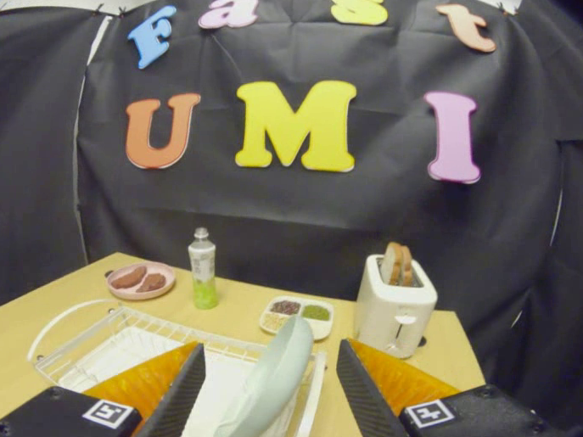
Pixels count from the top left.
1. Could you estimate how far the surface at (184, 94) is from the camera? Reply in plain English.
It's 768 mm away.
2. what is distance of the bottle located at (202, 267) to the camera
Reply in plain English.
579 mm, roughly.
3. Depth estimate for the surface at (387, 180), please. Reply in plain English.
It's 724 mm away.
4. Depth comparison between the surface at (370, 99) and the dish rack located at (209, 411): which is farther? Reply in plain English.
The surface at (370, 99) is the farther one.
5. From the camera's point of view, is the surface at (238, 136) more than 500 mm away? (Y/N)
Y.
